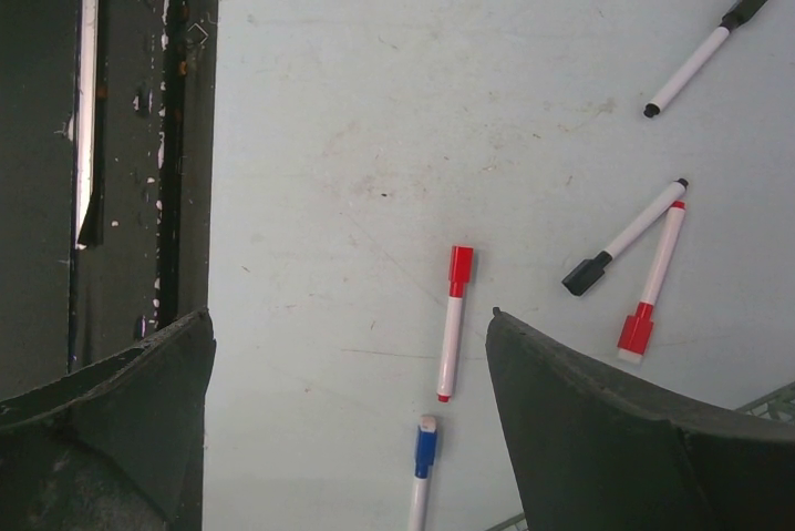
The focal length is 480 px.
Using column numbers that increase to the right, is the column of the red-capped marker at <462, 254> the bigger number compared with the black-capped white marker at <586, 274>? no
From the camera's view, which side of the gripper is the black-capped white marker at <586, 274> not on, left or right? left
